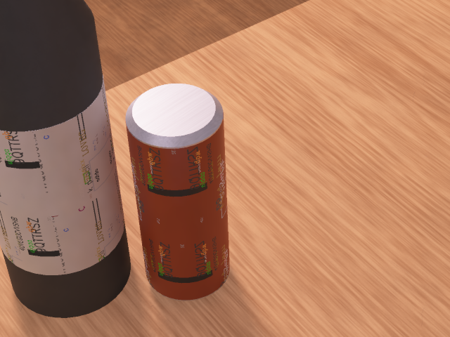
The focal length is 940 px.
Tell me the distance from the viewpoint to the can @ (181, 189). about 50.9 centimetres
For this image, is the spot at pixel (0, 258) less than 86 centimetres away from the camera? True or false? true
Does the camera see the spot at pixel (328, 175) at a greater distance than the spot at pixel (221, 190)? True or false? true
More than 90 centimetres between the camera and the spot at pixel (112, 195)? True or false? false
The can @ (181, 189) is how far from the spot at pixel (112, 195)? about 5.0 centimetres
If I'm looking through this camera, how far away is the spot at pixel (394, 10)? about 80.6 centimetres
